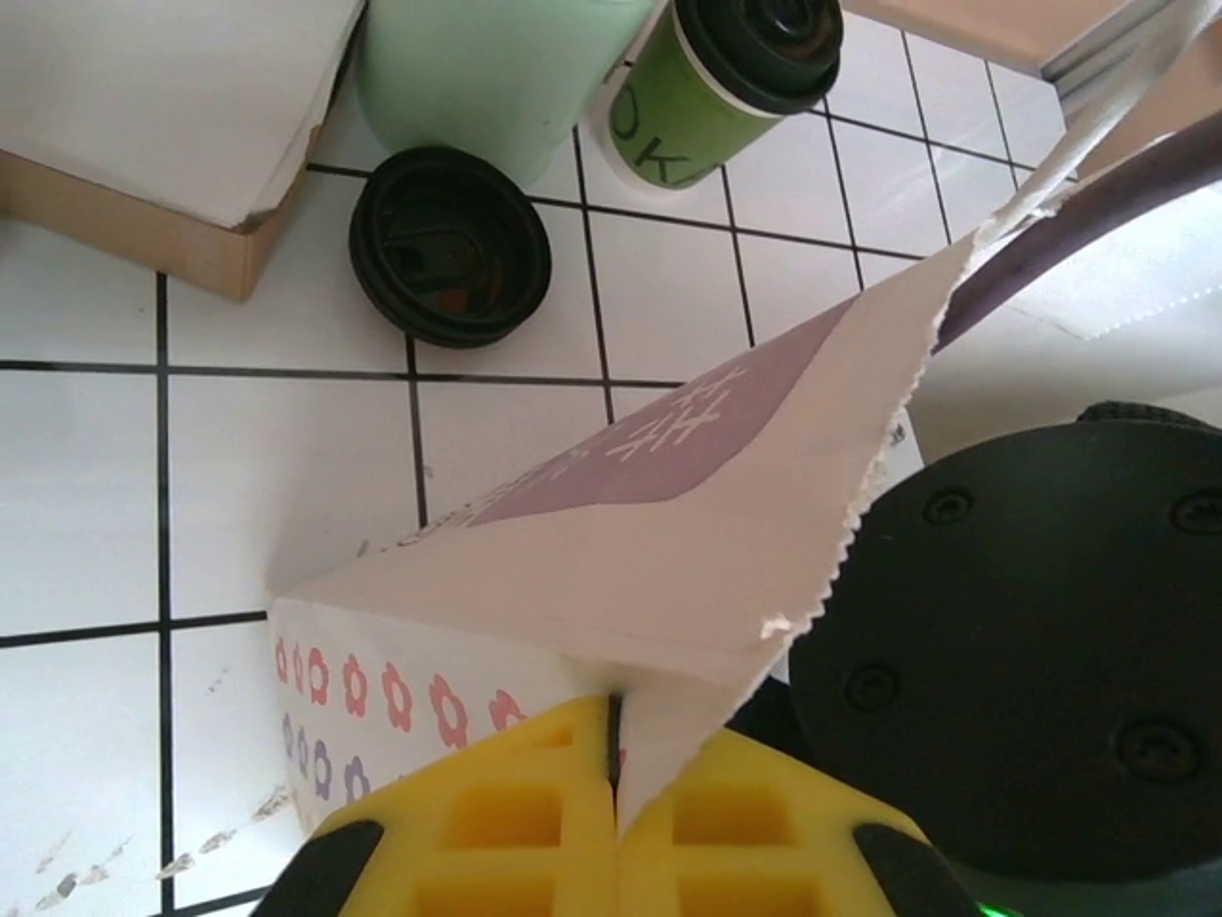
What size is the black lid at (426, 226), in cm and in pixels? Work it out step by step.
Actual size ≈ 8.7 cm
Opposite edges: (374, 174), (521, 321)
Size in the image = √((521 - 374)² + (321 - 174)²) = 208 px
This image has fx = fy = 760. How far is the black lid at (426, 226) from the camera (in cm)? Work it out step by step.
Distance from the camera = focal length × actual size / size in the image = 760 × 8.7 / 208 = 31.8 cm
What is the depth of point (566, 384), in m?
0.380
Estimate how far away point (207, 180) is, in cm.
27.1
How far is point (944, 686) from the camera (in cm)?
8.4
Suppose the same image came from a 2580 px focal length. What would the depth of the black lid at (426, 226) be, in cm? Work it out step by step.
Distance from the camera = focal length × actual size / size in the image = 2580 × 8.7 / 208 = 107.9 cm
